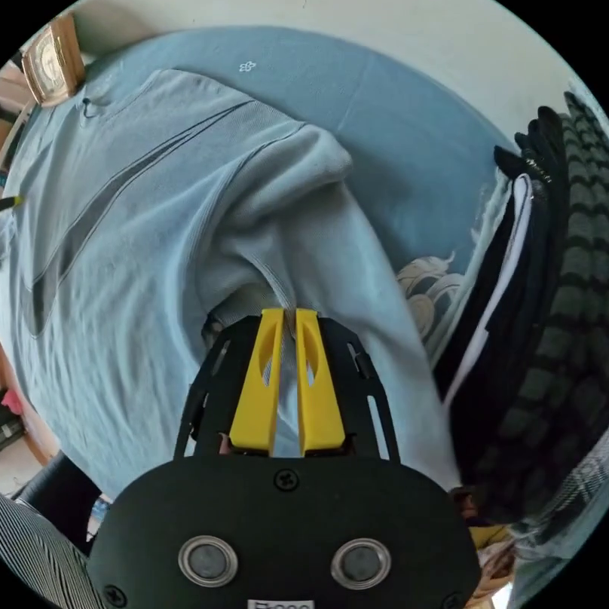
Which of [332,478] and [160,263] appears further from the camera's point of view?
[160,263]

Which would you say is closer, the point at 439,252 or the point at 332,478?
the point at 332,478

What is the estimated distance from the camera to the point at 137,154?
21.3cm

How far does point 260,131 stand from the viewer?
8.33 inches

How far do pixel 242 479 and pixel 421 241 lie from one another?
0.275 meters

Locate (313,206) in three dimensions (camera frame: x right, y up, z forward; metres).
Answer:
(0.010, 0.101, 0.206)

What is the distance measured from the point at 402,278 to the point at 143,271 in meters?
0.328

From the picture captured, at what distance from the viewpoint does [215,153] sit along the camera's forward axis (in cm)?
21.5

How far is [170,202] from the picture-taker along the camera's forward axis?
0.707 ft

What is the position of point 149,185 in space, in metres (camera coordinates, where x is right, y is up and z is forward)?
(-0.208, 0.168, 0.217)

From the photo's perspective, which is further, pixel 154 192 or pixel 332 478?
pixel 154 192

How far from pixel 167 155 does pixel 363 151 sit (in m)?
0.258

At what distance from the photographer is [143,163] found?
0.700 feet

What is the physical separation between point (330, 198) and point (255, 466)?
22.4cm

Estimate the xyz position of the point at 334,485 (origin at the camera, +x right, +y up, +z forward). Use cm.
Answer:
(0.8, -4.6, 4.2)

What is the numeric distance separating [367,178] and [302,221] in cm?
10.2

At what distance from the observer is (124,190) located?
0.217m

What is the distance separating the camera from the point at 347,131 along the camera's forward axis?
0.703 ft

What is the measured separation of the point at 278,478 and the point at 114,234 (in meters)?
0.356

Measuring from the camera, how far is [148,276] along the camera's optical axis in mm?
230

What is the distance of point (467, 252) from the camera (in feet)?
0.761
